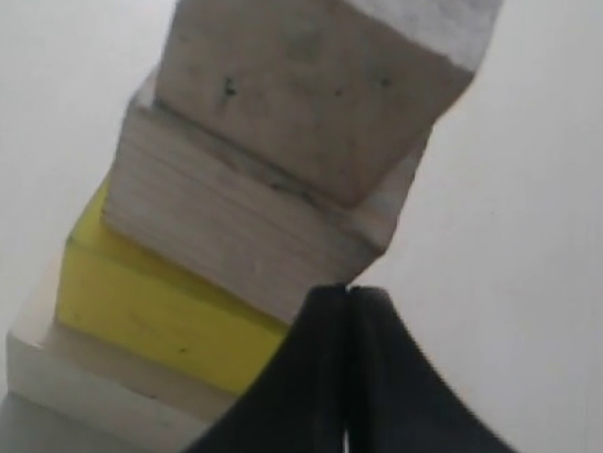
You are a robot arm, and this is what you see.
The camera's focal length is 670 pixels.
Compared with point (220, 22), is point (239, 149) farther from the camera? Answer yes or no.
Yes
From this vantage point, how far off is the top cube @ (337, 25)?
0.081 meters
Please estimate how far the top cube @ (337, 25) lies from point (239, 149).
0.034 meters
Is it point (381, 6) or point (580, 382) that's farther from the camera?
Point (580, 382)
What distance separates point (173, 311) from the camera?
0.162 meters
